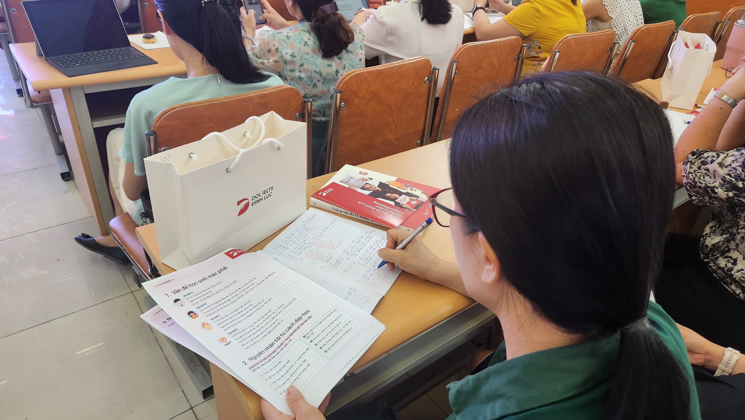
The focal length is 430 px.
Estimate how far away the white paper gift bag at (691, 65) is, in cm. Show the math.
Edge pixels: (699, 33), (677, 108)
True span ≈ 33.1 cm
Apparent span = √((699 - 677)² + (108 - 33)²) = 78 px
Depth = focal length · true span / apparent span = 430 · 33.1 / 78 = 182.5 cm
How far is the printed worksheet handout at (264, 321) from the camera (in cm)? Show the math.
Edge pixels: (148, 281), (319, 405)
True span ≈ 33.7 cm
Apparent span = √((319 - 148)² + (405 - 281)²) = 211 px
Depth = focal length · true span / apparent span = 430 · 33.7 / 211 = 68.7 cm
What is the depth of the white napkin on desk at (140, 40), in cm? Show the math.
Edge pixels: (129, 41), (165, 36)
True span ≈ 18.4 cm
Apparent span = √((165 - 129)² + (41 - 36)²) = 36 px
Depth = focal length · true span / apparent span = 430 · 18.4 / 36 = 219.8 cm
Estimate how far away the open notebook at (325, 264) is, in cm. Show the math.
Edge pixels: (290, 223), (393, 282)
True span ≈ 24.0 cm
Apparent span = √((393 - 290)² + (282 - 223)²) = 119 px
Depth = focal length · true span / apparent span = 430 · 24.0 / 119 = 86.7 cm
